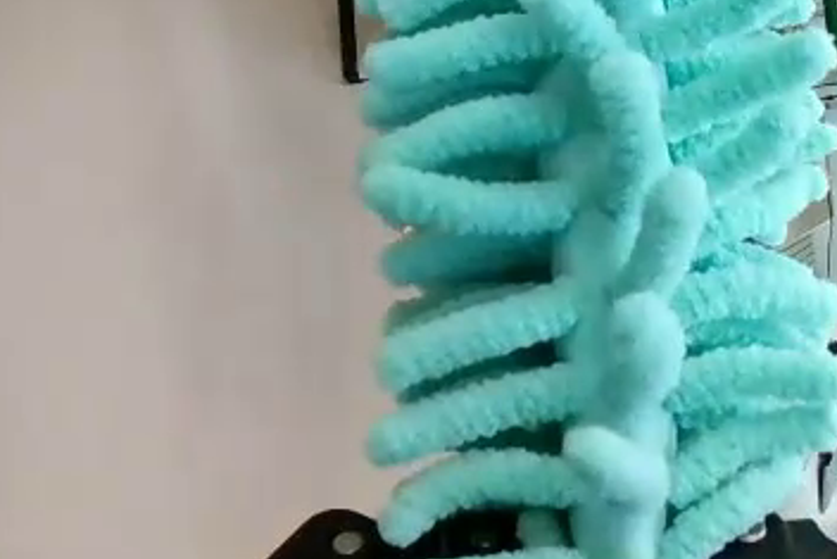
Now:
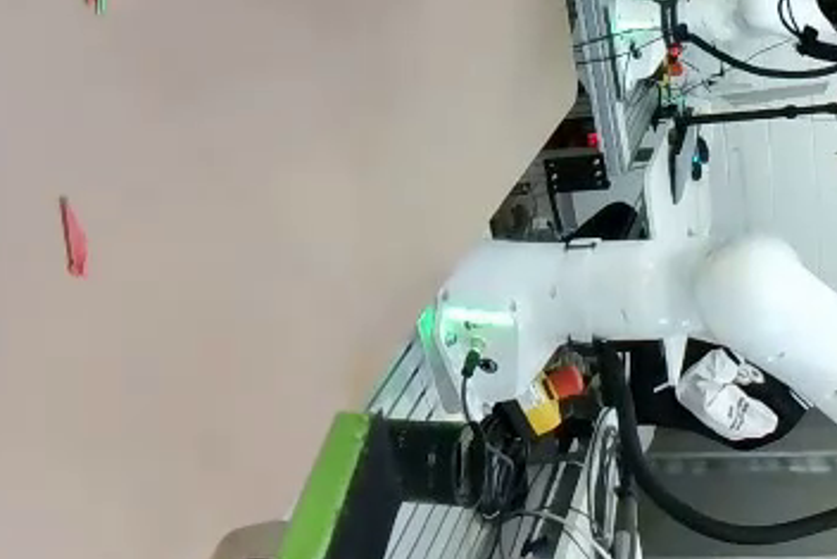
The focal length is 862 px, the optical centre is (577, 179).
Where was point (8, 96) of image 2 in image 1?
[380, 316]
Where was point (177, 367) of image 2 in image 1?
hidden
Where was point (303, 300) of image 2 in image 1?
hidden
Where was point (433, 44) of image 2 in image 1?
hidden
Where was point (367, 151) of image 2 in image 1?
hidden
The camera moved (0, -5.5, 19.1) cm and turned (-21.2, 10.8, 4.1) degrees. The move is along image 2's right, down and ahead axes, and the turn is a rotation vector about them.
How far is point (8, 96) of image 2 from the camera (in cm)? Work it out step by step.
Match in image 1: (380, 316)
Lens distortion: too large to triangulate
Depth by eye ≈ 25.8 cm
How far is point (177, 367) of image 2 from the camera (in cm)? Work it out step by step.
Match in image 1: hidden, so can't triangulate
Depth by eye ≈ 34.2 cm
